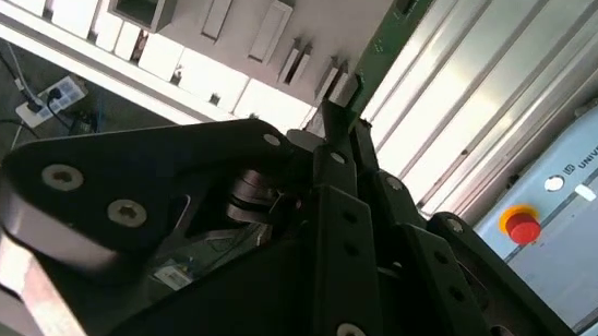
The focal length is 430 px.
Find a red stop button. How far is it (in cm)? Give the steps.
Location: (523, 227)
Edges: (511, 216), (535, 240)
Size in pixels = √((535 - 511)² + (240 - 216)²) = 34 px
Physical size ≈ 3.1 cm
Depth = focal length · physical size / size in pixels = 430 · 3.1 / 34 = 39.2 cm
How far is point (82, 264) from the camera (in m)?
0.07
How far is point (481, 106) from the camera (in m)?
0.40
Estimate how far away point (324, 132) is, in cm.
13.7
